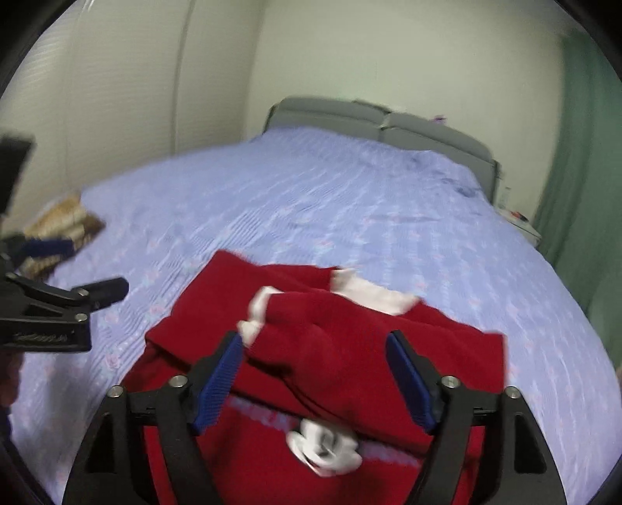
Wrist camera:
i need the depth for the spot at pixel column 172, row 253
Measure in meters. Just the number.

0.311

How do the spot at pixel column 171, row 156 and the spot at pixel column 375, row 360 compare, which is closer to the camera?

spot at pixel column 375, row 360

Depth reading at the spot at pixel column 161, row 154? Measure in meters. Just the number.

1.280

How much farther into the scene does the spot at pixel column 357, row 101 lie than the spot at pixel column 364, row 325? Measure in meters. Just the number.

1.320

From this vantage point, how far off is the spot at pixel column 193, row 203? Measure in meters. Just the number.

0.447

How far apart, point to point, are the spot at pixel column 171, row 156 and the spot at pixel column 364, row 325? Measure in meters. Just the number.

1.804

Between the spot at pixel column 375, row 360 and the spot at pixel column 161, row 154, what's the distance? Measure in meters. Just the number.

1.777

